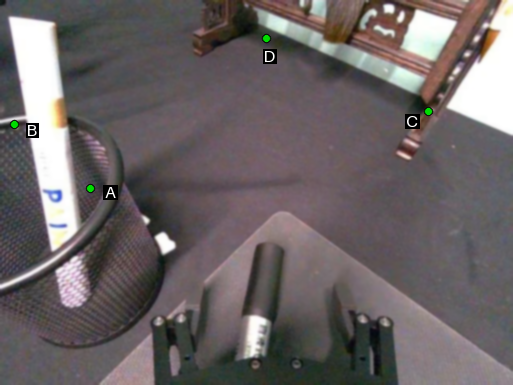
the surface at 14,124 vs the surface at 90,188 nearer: the surface at 14,124
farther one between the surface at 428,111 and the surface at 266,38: the surface at 266,38
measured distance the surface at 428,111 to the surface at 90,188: 253 mm
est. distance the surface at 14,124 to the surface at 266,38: 321 mm
